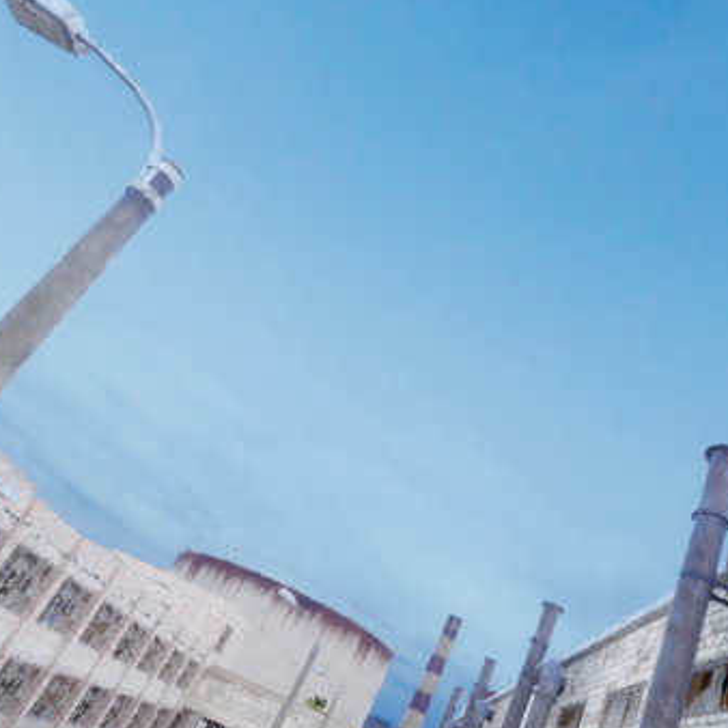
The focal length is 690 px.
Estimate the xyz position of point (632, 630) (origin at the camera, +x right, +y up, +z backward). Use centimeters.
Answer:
(690, -689, -1612)

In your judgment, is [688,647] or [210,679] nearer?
[688,647]

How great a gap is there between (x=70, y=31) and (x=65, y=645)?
101ft

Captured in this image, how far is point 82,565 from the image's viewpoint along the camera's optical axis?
1213 inches

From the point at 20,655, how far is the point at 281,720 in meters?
11.0

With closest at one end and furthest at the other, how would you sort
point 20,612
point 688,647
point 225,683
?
point 688,647 → point 20,612 → point 225,683

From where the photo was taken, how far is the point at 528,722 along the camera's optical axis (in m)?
17.9

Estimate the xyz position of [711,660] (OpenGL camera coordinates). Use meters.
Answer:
(6.30, -5.40, -11.06)

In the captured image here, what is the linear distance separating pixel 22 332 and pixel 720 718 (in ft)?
35.8

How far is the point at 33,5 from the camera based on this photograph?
7322mm

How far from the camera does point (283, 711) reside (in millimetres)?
25600

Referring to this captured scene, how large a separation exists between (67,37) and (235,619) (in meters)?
55.1

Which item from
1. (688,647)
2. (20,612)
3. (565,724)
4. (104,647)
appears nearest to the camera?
(688,647)

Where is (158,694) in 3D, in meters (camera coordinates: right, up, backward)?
(-13.11, -22.11, -46.15)

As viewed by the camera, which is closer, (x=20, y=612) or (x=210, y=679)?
(x=20, y=612)

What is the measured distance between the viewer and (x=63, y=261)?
5.81m

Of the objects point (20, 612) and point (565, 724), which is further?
point (20, 612)

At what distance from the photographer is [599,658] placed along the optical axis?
18185 mm

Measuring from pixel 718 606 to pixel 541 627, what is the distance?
12.3 m

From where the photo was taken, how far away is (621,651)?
16468 mm

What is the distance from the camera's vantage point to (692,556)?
35.9 feet

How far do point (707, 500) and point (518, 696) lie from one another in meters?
13.7

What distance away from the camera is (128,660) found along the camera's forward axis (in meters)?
39.6
